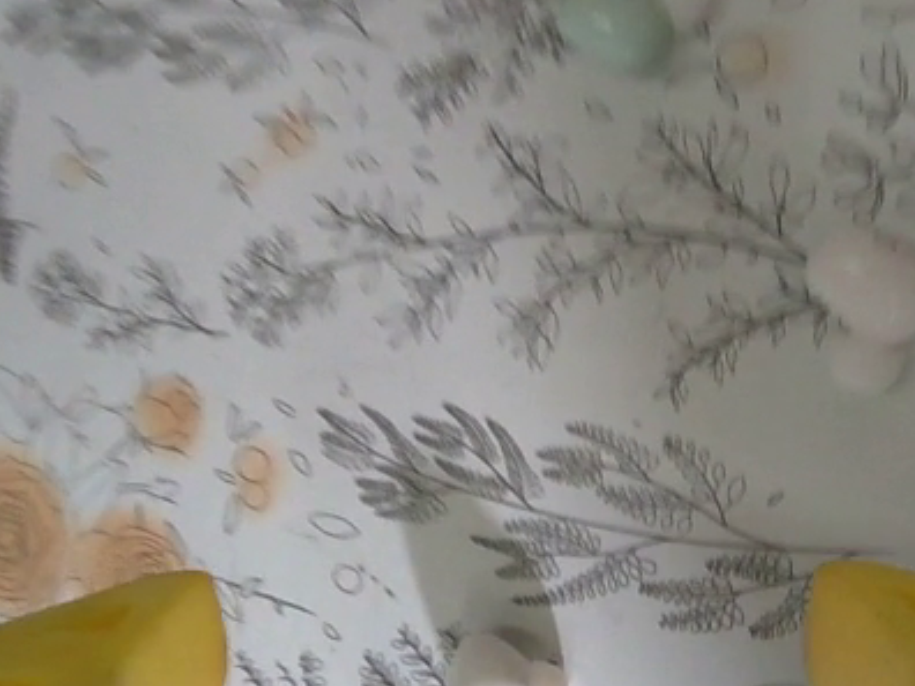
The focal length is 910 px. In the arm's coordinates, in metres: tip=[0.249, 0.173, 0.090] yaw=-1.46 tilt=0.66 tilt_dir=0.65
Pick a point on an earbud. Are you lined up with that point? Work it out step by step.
Earbud: at (493, 647)
Going straight down, the gripper lands at: (668, 509)
Gap right in the picture ~ -0.032 m
Gap up in the picture ~ -0.025 m
Picture right, in the arm's axes = (cos(yaw), sin(yaw)) = (cos(-1.46), sin(-1.46)) = (0.111, -0.994)
Picture up, in the arm's axes = (-sin(yaw), cos(yaw)) = (0.994, 0.111)
Move = gap right * picture right + gap up * picture up = -0.032 * (0.111, -0.994) + (-0.025) * (0.994, 0.111) = (-0.028, 0.029) m
New position = tip + move = (0.249, 0.173) + (-0.028, 0.029) = (0.221, 0.202) m
Length of the move = sqrt((-0.028)**2 + 0.029**2) = 0.040 m
Lined up (within 0.02 m)? 0.040 >= 0.02, so no
